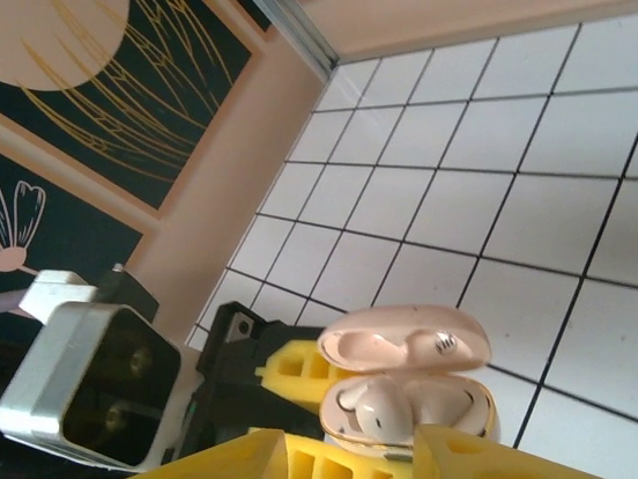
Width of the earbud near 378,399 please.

0.016 metres.

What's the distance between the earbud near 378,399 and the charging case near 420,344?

0.021 metres.

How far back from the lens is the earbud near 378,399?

0.128 metres.

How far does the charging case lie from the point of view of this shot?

0.136 metres.

